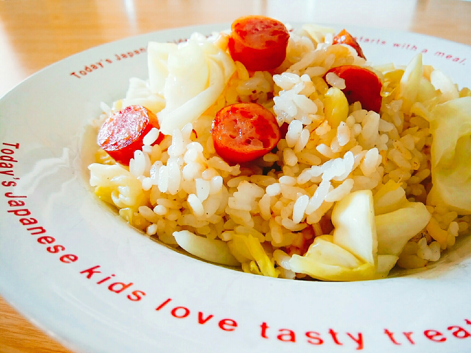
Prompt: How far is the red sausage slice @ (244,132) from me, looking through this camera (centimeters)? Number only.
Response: 18.4

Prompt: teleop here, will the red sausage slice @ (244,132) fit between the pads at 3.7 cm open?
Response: Yes

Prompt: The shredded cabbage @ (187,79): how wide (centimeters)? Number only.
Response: 2.8

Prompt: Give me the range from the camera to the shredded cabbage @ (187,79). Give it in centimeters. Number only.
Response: 19.6

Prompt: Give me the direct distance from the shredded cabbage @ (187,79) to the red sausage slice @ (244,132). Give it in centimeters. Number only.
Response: 3.0

